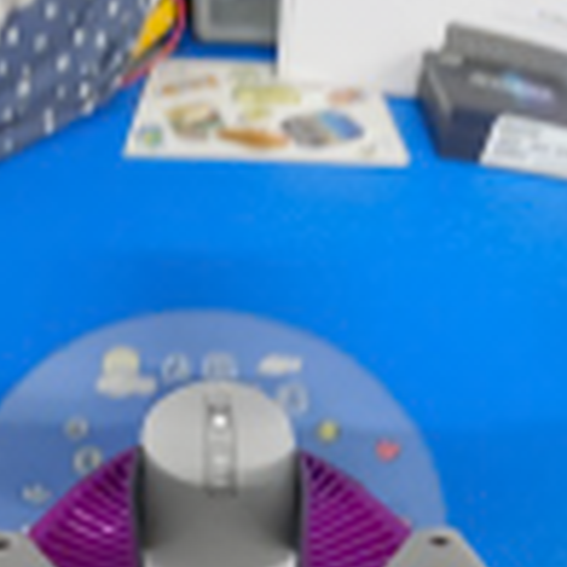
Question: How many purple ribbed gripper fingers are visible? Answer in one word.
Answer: Two

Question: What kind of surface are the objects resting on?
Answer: They are resting on a smooth, bright blue surface.

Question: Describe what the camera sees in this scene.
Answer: A grey gripper with purple ribbed fingers reaches in from the bottom, over a rounded, bluish translucent shape with small icons on it. Farther back on a bright blue surface are a pale board with colourful pictures, a dark box-like object, and a larger white object. A piece of navy fabric with white marks is at the upper left.

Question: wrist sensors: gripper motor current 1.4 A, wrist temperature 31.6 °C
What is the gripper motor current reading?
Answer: 1.4 A

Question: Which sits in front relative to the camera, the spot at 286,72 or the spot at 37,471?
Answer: the spot at 37,471

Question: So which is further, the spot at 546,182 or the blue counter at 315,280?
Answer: the spot at 546,182

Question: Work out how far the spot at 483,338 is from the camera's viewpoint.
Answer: approx. 27.3 centimeters

